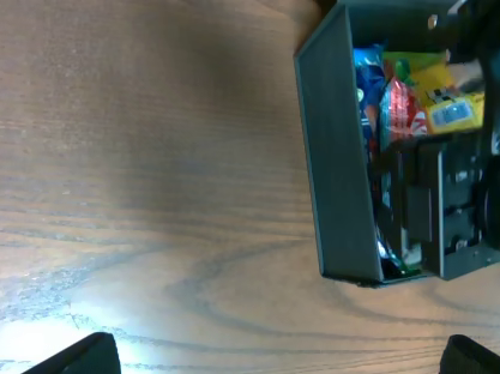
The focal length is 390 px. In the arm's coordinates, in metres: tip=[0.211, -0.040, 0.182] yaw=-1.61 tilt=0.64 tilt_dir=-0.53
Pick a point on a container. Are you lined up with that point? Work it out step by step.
Container: pixel (333, 156)
Where the gripper would land if lowered vertically: (185, 287)
Gap right in the image ≈ 0.094 m
Gap up in the image ≈ 0.094 m
Image right, in the arm's axes = (cos(yaw), sin(yaw)) = (cos(-1.61), sin(-1.61)) = (-0.039, -0.999)
Image up, in the arm's axes = (-sin(yaw), cos(yaw)) = (0.999, -0.039)
Move = gap right × image right + gap up × image up = 0.094 × (-0.039, -0.999) + 0.094 × (0.999, -0.039) = (0.090, -0.098) m
Goal = tip + move = (0.211, -0.040) + (0.090, -0.098) = (0.301, -0.138) m
Distance to move = √(0.090² + (-0.098)²) = 0.133 m
Lined up (within 0.02 m)? 0.133 ≥ 0.02, so no
